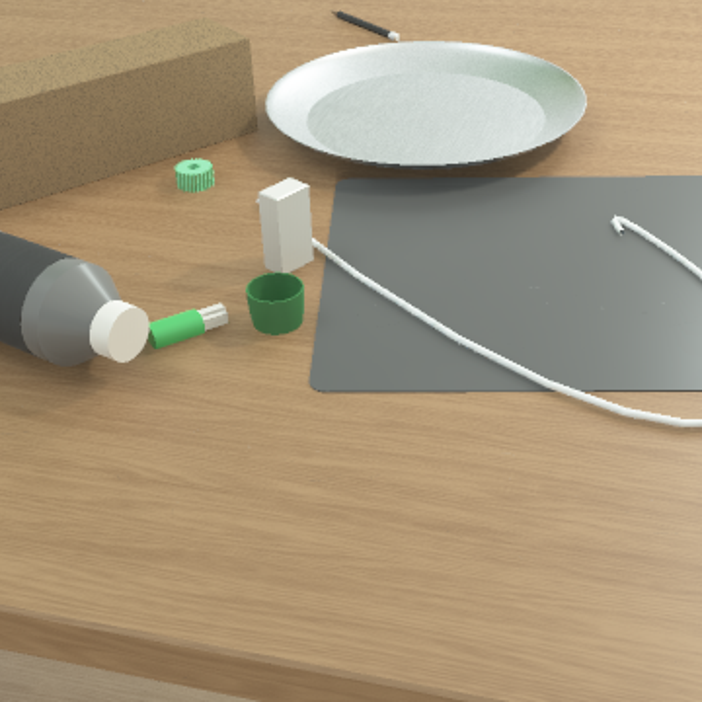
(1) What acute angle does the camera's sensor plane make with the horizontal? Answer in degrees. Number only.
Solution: 55
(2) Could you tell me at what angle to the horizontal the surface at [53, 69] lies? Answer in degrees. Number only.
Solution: 0
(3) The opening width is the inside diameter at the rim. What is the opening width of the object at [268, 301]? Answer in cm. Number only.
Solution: 3
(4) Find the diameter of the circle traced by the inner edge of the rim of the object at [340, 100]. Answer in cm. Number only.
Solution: 24
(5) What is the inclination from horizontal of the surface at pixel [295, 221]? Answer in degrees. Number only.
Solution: 90
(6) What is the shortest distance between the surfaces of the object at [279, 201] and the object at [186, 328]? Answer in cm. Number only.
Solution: 5
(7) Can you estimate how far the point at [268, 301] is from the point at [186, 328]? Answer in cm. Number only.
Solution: 5
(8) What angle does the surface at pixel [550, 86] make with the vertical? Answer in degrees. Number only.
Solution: 63
